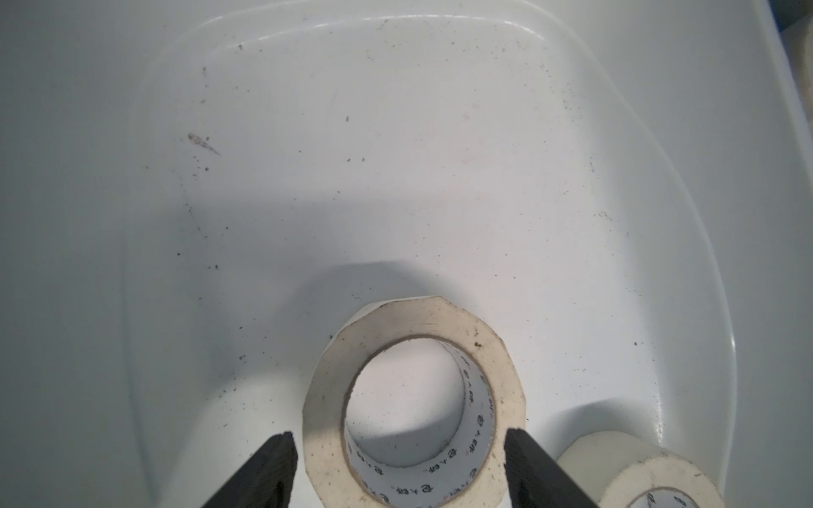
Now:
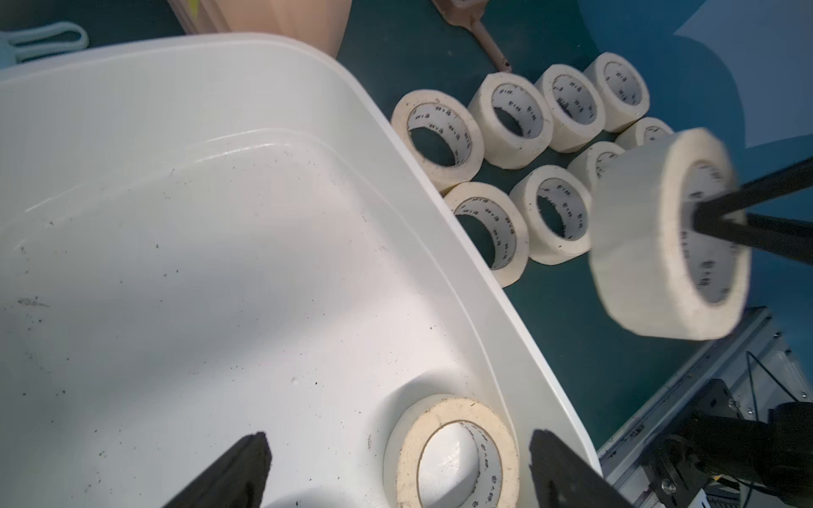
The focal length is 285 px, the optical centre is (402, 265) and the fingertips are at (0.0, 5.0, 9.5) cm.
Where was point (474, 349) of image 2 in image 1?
[701, 396]
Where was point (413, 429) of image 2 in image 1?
[619, 478]
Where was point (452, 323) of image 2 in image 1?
[672, 346]
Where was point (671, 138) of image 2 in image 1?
out of view
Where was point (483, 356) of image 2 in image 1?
[727, 414]
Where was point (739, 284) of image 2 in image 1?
out of view
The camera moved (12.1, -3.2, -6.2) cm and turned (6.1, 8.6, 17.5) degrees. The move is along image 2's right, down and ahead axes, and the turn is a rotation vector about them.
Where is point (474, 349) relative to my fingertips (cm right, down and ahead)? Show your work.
Same point in image 1: (701, 396)
Lens distortion: small
Corrected for the turn = (701, 396) rotated by (-6.1, -8.6, -17.5) degrees = (657, 331)
Disparity in x = 657 - 474 = 183 px
Pixels from centre = 657 - 402 = 255 px
Depth = (focal length * move right - pixels from centre * move ahead) / disparity = (285 * 12.1 - 255 * (-6.2)) / 183 = (3448.5 - (-1581)) / 183 = 5029.5 / 183 = 27.5 cm
Right of the camera ≈ 6.9 cm
Down from the camera ≈ 7.6 cm
Offset = (right, down, depth) - fingertips = (6.9, 7.6, 27.5) - (0.0, 5.0, 9.5) = (6.9, 2.6, 18.0) cm
Between the fingers? no
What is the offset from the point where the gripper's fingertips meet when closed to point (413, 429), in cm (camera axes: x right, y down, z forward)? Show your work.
Same point in image 1: (619, 478)
Lens distortion: small
Corrected for the turn = (619, 478) rotated by (-6.1, -8.6, -17.5) degrees = (624, 432)
Disparity in x = 624 - 413 = 211 px
Pixels from centre = 624 - 402 = 222 px
Depth = (focal length * move right - pixels from centre * move ahead) / disparity = (285 * 12.1 - 222 * (-6.2)) / 211 = (3448.5 - (-1376.4)) / 211 = 4824.9 / 211 = 22.9 cm
Right of the camera ≈ 0.9 cm
Down from the camera ≈ 12.3 cm
Offset = (right, down, depth) - fingertips = (0.9, 12.3, 22.9) - (0.0, 5.0, 9.5) = (0.9, 7.3, 13.4) cm
Between the fingers? no
